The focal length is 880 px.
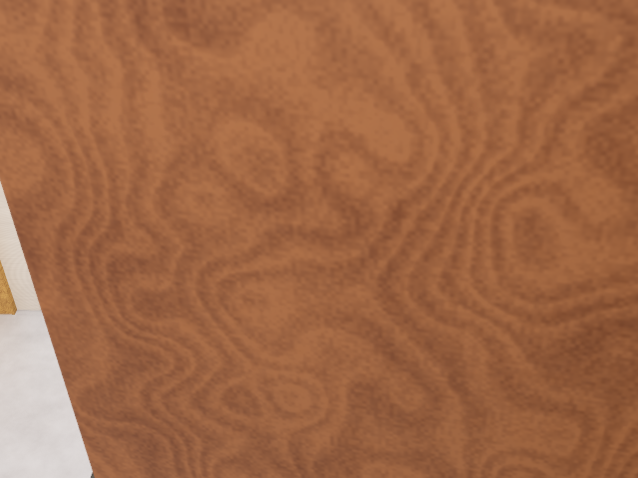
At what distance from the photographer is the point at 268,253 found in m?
0.253

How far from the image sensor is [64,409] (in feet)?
5.278

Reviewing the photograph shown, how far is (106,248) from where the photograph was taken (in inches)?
10.57

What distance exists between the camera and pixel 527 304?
242 millimetres

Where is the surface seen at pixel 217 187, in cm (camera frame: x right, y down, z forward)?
(-2.8, -1.4, 24.3)

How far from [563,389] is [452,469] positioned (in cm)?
5.5

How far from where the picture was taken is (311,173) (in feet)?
0.762

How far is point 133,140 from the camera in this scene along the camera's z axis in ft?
0.788

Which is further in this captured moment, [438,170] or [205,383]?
[205,383]

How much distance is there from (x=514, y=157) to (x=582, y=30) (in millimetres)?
36

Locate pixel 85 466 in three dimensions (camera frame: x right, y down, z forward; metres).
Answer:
(-0.399, 0.389, 1.506)

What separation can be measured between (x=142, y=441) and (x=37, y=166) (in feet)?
0.397

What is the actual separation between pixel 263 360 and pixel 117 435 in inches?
3.19

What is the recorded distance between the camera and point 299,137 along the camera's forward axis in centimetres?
22.6

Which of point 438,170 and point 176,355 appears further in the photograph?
point 176,355

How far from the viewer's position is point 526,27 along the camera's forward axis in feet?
0.636

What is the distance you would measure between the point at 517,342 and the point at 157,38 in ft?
0.422

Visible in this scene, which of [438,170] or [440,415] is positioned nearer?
[438,170]

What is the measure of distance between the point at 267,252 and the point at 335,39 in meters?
0.071

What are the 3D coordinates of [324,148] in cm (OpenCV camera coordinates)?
(0.1, -2.3, 22.6)

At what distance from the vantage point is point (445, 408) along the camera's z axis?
0.275m
